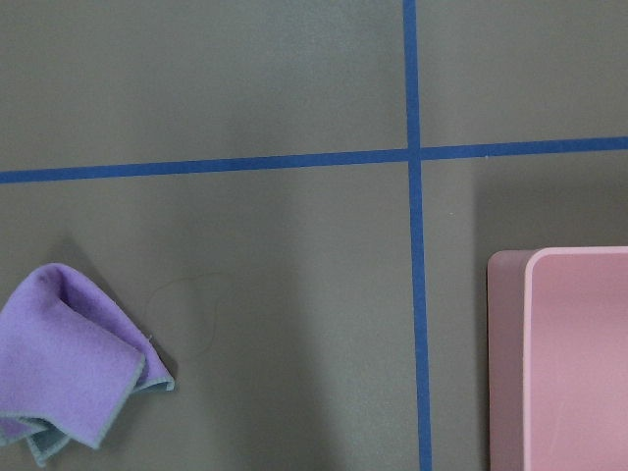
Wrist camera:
Prompt: At what distance from the camera does the surface at (496,221) appear, in centimetres?
Response: 36.3

Prompt: From this vantage point, how far off is the surface at (228,306), in centimetres?
Response: 38.0

Prompt: distance camera the surface at (79,243)
(in centimetres)
Response: 38.6

Prompt: How far from the camera would you say the surface at (391,24) is, in centimetres?
Response: 36.4

Prompt: What is the depth value of the surface at (542,314), in centimetres?
Response: 36.0

